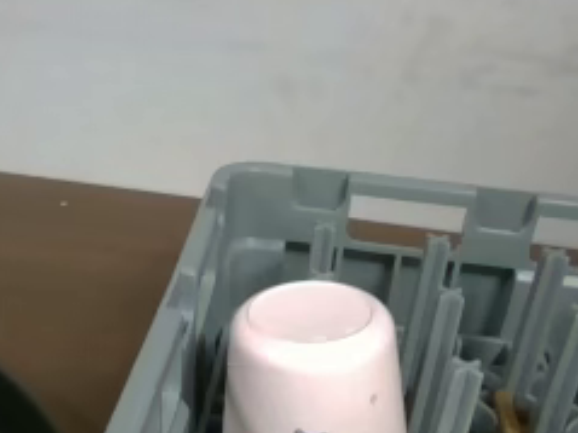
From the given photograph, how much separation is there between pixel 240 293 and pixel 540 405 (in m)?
0.16

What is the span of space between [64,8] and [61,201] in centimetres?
14.8

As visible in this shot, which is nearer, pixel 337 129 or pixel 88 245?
pixel 88 245

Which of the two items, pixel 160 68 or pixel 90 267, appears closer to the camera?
pixel 90 267

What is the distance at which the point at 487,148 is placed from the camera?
614 mm

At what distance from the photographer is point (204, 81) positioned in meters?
0.61

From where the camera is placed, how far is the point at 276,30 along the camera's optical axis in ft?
1.94

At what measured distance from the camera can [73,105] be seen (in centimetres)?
62.5

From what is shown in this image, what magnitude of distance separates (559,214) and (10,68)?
0.42m

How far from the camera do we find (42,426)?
32.8 cm

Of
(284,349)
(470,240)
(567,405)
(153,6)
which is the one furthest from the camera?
(153,6)

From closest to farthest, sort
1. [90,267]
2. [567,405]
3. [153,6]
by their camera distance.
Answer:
[567,405]
[90,267]
[153,6]

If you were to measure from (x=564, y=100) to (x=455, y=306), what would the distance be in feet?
0.93

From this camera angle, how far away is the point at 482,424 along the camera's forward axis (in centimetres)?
39.0

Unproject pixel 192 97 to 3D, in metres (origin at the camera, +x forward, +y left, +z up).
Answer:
(0.616, 0.077, 0.091)

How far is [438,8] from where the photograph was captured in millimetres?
576

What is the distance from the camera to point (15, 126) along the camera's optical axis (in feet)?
2.09

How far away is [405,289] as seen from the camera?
0.44 m

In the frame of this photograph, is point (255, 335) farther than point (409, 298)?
No

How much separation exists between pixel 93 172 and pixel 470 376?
0.43 m

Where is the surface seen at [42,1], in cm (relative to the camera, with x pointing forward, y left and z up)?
(59.4, 18.9, 16.4)

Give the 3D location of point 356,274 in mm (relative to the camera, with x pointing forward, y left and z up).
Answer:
(443, -36, -33)

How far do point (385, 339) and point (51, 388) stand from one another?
0.20 m
